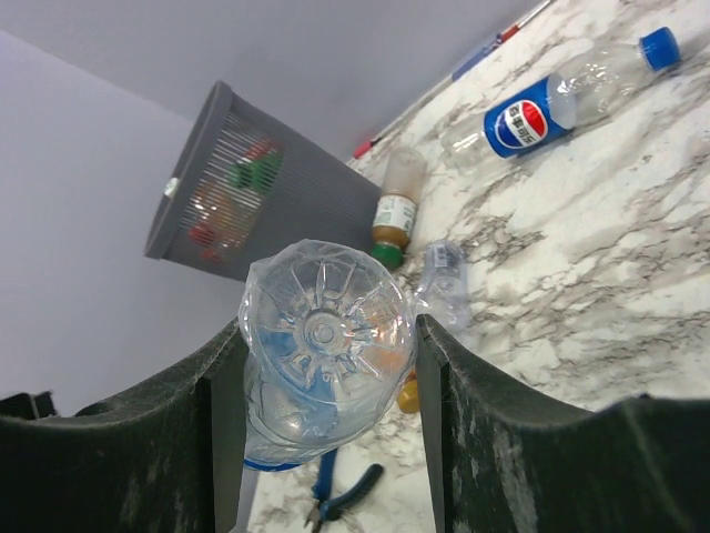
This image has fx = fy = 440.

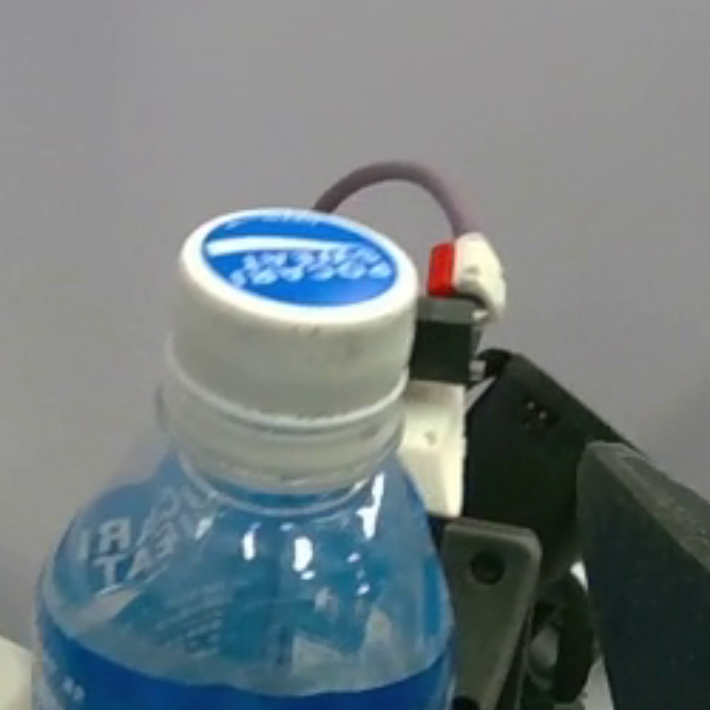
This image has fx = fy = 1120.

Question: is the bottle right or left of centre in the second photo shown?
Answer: left

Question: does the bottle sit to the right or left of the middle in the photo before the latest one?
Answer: right

